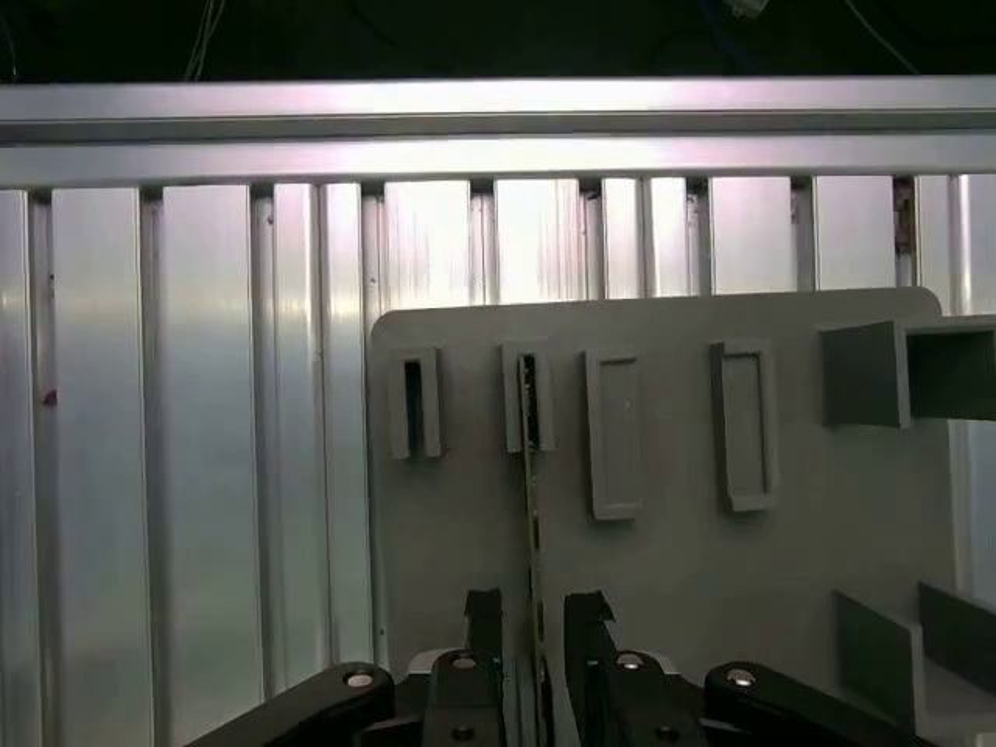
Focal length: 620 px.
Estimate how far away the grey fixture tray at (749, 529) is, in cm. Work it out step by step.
True span ≈ 20.8 cm
Opposite edges: (374, 524), (951, 511)
Apparent span = √((951 − 374)² + (524 − 511)²) = 577 px
Depth = focal length × true span / apparent span = 620 × 20.8 / 577 = 22.4 cm
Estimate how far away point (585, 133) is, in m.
0.23
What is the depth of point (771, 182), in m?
0.23
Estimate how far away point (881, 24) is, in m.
1.09
